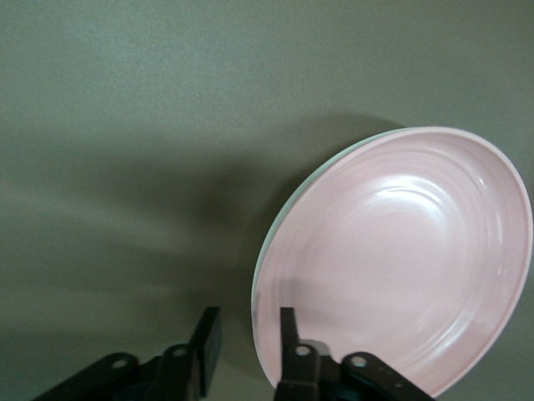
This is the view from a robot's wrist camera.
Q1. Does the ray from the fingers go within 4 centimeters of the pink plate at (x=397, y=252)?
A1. Nope.

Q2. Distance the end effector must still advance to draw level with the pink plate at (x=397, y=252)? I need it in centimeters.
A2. 4.9 centimeters along the approach axis.

